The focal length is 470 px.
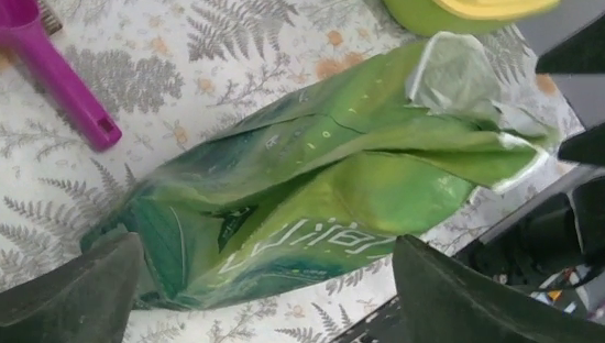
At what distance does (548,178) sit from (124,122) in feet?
1.746

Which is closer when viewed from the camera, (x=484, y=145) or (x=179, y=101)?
(x=484, y=145)

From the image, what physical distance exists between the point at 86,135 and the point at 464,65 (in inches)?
11.45

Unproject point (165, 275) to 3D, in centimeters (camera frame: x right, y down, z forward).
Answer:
(-7.2, 5.5, 24.4)

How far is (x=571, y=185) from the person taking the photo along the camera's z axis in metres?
0.652

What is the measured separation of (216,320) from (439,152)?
0.861 feet

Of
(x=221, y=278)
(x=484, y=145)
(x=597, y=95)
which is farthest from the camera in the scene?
(x=597, y=95)

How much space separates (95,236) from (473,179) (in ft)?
0.855

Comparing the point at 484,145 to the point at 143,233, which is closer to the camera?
the point at 484,145

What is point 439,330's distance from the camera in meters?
0.111

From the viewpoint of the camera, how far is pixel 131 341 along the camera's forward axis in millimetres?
348

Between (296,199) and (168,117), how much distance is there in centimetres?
26.0

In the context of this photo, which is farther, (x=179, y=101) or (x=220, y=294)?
(x=179, y=101)

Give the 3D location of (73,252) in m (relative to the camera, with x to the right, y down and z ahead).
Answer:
(-0.178, 0.063, 0.353)

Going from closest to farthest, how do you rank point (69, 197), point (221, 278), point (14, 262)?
1. point (221, 278)
2. point (14, 262)
3. point (69, 197)

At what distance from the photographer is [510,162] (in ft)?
0.584

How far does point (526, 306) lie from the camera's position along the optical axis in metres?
0.091

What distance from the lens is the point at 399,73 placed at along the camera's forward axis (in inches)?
10.04

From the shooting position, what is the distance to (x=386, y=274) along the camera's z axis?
47.1cm

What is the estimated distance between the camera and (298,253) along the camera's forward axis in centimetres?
25.6

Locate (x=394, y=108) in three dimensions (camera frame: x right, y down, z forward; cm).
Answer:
(4.5, -3.1, 24.0)

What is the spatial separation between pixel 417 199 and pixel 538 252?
39.7 centimetres

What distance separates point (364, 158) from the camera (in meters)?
0.202
